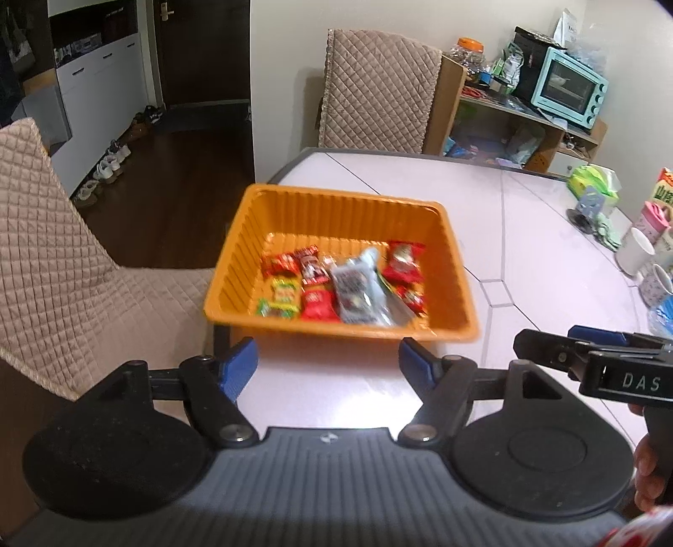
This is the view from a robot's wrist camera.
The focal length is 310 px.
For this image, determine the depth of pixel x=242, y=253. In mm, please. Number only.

360

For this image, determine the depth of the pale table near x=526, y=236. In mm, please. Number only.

512

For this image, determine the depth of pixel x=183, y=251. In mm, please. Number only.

1380

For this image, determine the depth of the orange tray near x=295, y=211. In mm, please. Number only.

428

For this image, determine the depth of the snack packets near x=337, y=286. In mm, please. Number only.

361

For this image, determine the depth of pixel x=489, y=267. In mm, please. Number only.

446

